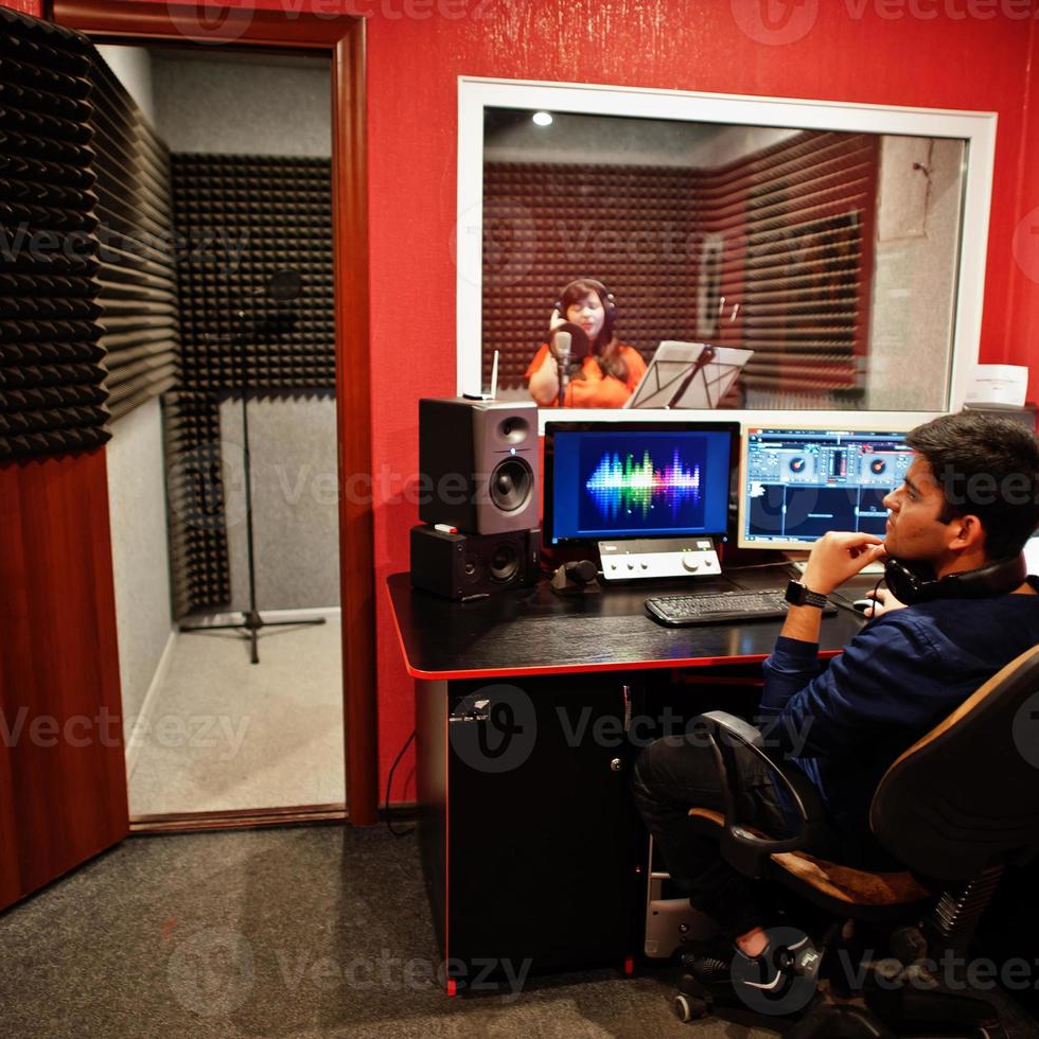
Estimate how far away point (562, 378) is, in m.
2.99
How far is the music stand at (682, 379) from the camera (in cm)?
295.7
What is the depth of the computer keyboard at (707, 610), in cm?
238.9
